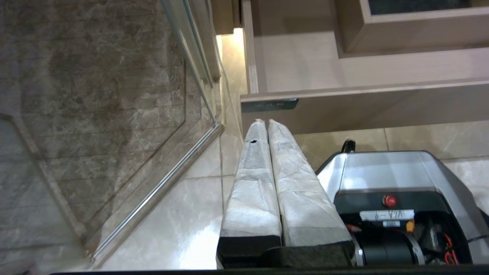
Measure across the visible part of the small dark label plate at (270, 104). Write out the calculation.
True size ≈ 9.3 cm
Edge pixels: (241, 107), (297, 103)
Apparent size = sqrt((297 - 241)^2 + (107 - 103)^2) = 56 px
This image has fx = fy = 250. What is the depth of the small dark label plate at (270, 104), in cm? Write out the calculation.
Distance from the camera = focal length * true size / apparent size = 250 * 9.3 / 56 = 41.5 cm
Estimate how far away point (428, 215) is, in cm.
57.0
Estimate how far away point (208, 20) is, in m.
0.573
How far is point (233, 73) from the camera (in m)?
0.884
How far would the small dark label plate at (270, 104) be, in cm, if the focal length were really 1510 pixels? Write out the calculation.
Distance from the camera = focal length * true size / apparent size = 1510 * 9.3 / 56 = 250.8 cm
